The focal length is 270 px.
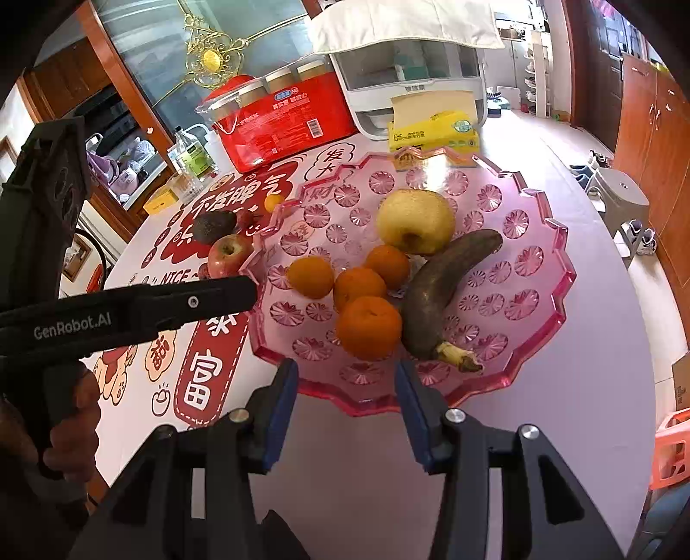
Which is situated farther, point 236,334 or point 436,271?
point 236,334

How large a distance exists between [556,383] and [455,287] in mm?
122

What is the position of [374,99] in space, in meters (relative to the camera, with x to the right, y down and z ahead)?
(0.049, -0.330, 0.348)

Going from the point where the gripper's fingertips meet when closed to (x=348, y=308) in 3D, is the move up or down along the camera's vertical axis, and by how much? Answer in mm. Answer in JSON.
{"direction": "up", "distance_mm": 28}

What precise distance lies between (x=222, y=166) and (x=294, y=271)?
1.936ft

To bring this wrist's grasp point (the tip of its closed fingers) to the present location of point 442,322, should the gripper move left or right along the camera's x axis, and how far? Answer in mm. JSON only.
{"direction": "right", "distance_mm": 66}

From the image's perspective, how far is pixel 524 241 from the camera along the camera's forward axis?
0.589 feet

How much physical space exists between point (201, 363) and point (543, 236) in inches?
14.47

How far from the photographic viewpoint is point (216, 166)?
649mm

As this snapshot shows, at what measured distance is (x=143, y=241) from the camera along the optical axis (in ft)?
1.924

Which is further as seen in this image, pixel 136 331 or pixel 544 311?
pixel 544 311

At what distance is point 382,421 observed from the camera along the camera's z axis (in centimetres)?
18.5

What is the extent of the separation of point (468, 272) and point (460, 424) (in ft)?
0.591

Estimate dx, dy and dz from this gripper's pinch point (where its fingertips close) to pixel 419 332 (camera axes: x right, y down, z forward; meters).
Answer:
(0.048, -0.013, 0.042)

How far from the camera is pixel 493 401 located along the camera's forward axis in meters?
0.166

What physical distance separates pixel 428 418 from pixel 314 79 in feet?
1.827

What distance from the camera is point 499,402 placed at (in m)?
0.163

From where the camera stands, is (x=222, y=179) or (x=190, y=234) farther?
(x=222, y=179)

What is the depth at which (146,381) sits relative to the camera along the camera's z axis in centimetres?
28.6

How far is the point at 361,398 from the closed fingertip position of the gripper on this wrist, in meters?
0.019

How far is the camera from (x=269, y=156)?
0.504m

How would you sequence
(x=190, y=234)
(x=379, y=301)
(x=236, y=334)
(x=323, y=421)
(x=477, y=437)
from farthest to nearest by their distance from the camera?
(x=190, y=234), (x=236, y=334), (x=323, y=421), (x=379, y=301), (x=477, y=437)

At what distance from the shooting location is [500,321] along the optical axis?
0.526 feet

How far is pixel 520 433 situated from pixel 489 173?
9.51 inches

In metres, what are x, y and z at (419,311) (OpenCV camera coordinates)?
(0.052, 0.011, 0.182)

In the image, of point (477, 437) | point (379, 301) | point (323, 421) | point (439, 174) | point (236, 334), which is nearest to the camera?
point (477, 437)

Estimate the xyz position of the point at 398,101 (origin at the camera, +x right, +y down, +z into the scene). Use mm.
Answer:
(83, -307, 326)
